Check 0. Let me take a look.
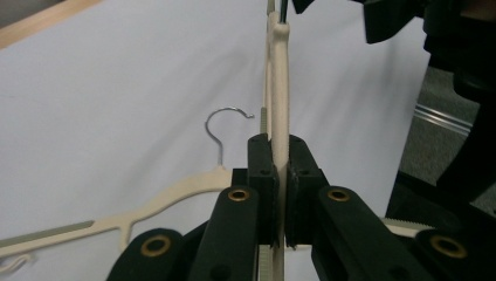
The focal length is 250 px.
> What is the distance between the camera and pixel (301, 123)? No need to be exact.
0.27 metres from the camera.
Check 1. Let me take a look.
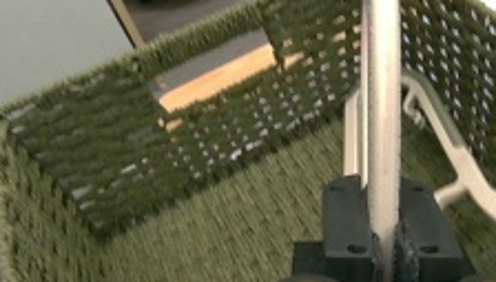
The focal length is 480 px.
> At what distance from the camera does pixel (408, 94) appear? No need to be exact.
Roughly 0.33 metres.
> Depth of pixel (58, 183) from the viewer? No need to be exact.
Roughly 0.32 metres.
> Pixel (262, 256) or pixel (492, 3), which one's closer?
It looks like pixel (262, 256) is nearer.
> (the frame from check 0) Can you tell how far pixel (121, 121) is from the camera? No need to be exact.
Somewhere near 0.27 metres.
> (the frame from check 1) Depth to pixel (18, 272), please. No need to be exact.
Approximately 0.21 metres.
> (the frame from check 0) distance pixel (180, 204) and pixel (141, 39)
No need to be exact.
~0.26 metres
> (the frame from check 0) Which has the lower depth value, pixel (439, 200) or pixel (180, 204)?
Pixel (180, 204).
